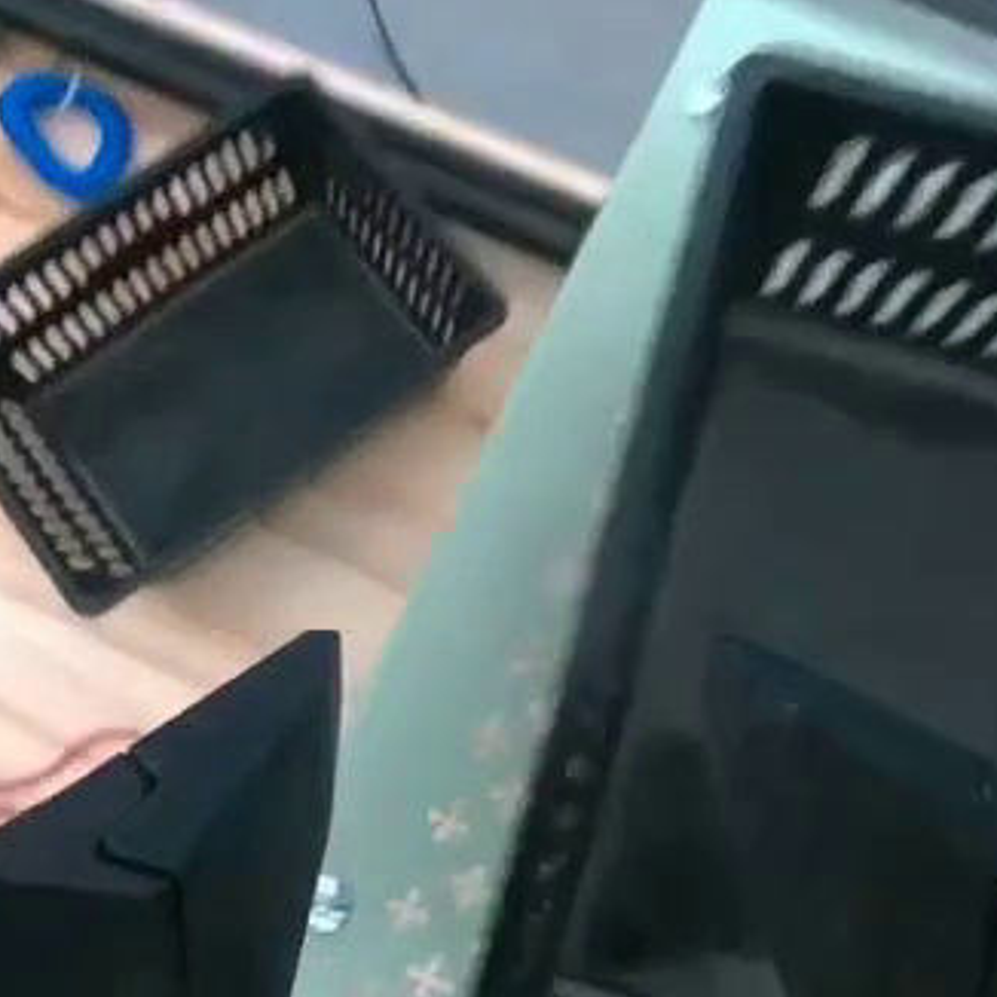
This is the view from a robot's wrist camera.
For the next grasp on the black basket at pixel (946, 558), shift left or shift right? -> right
